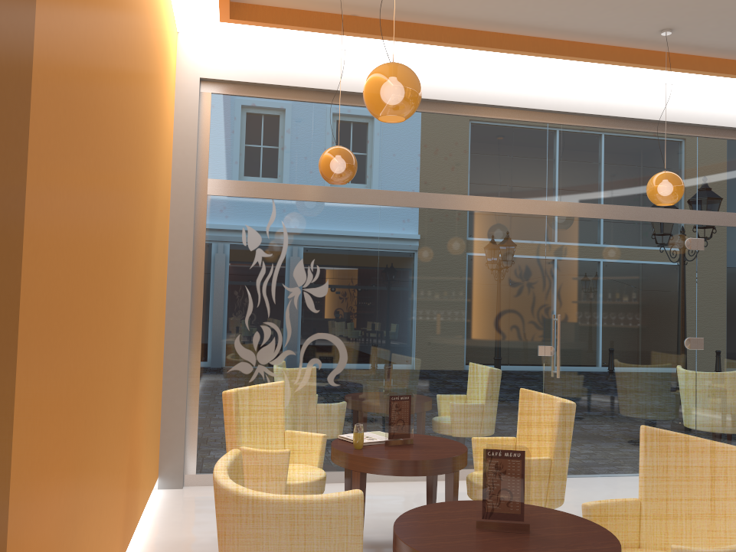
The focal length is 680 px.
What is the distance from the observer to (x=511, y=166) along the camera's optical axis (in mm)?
6485

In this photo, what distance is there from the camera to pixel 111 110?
2963 millimetres

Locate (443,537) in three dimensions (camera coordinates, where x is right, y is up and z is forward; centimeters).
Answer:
(29, -100, 259)

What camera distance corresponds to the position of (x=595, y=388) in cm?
655

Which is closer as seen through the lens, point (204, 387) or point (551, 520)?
point (551, 520)

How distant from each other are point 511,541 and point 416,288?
3.80 meters

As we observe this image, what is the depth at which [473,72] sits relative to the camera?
636cm

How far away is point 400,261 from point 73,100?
418 centimetres

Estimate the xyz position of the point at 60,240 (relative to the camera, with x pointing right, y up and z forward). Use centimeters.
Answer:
(-99, 12, 218)

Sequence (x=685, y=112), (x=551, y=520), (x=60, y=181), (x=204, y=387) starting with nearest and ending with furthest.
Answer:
(x=60, y=181), (x=551, y=520), (x=204, y=387), (x=685, y=112)

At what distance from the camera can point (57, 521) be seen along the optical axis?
2.28m

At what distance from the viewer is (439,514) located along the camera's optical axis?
2.87 m

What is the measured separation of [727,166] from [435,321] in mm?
3498

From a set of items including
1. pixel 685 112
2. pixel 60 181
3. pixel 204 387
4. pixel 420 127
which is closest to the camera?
pixel 60 181

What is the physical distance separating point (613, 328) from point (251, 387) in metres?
3.74

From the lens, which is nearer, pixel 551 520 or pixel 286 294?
pixel 551 520

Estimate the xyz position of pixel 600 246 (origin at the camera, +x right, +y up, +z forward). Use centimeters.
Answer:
(227, 28, 663)

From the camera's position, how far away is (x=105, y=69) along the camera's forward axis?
2796mm

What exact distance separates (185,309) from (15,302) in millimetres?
4052

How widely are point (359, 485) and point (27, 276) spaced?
8.58 feet

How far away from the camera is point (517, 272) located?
21.2ft

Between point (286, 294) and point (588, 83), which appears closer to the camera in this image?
point (286, 294)

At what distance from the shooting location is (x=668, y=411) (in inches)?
263
